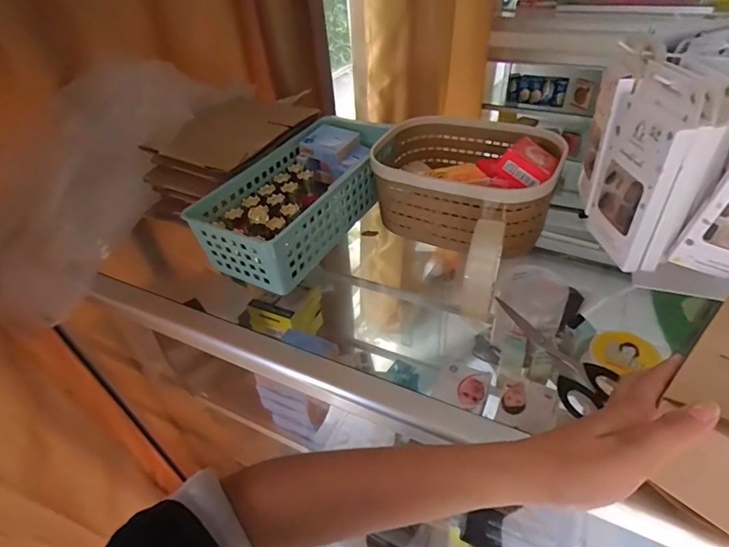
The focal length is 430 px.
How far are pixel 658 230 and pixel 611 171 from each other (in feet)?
0.206

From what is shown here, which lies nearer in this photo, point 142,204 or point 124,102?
point 124,102

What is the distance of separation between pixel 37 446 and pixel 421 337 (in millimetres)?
1168

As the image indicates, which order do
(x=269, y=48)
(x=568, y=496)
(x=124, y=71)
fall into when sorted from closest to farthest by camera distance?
(x=568, y=496) → (x=124, y=71) → (x=269, y=48)

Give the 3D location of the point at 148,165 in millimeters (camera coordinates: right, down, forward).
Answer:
(-299, -150, 592)

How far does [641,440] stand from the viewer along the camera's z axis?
23.0 centimetres

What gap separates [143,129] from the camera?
0.636 meters

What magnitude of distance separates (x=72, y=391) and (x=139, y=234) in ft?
0.893

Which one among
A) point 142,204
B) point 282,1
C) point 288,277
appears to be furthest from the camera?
point 282,1

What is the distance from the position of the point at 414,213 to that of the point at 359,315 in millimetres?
1314

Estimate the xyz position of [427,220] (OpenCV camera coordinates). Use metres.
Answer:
(0.075, -0.062, 0.504)

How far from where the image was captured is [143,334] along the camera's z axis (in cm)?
84.1

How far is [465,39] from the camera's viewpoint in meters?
1.326

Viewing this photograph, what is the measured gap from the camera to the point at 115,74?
54.8cm

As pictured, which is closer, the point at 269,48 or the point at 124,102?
the point at 124,102

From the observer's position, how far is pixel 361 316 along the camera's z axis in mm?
1821

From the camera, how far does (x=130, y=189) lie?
612 millimetres

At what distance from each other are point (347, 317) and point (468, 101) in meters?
0.890

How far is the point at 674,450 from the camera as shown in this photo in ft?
0.741

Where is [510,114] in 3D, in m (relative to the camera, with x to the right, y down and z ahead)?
(0.610, -0.665, 1.788)

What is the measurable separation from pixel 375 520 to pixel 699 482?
198 mm

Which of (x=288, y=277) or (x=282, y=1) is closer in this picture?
(x=288, y=277)

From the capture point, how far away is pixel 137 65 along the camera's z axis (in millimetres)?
557
